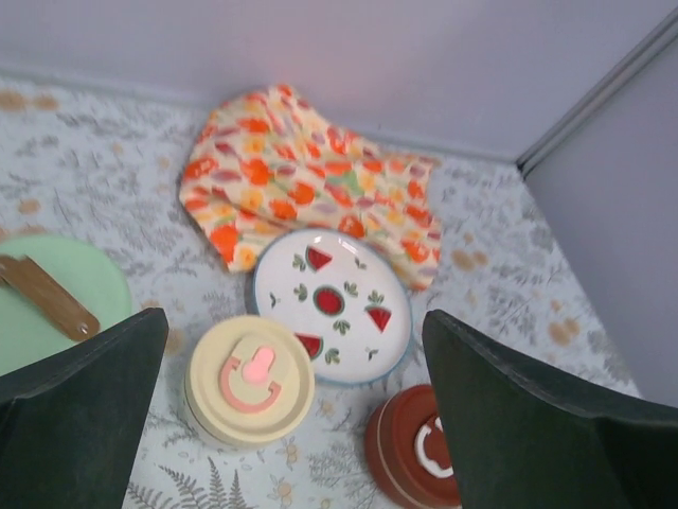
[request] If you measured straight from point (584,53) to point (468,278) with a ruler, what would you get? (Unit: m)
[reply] around 0.424 m
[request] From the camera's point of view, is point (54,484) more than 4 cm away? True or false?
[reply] true
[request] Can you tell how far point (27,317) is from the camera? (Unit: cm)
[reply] around 25.6 cm
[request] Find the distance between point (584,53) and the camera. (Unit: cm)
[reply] around 77.3 cm
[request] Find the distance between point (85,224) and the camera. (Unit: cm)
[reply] around 47.4 cm
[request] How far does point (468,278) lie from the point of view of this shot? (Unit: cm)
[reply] around 69.2 cm
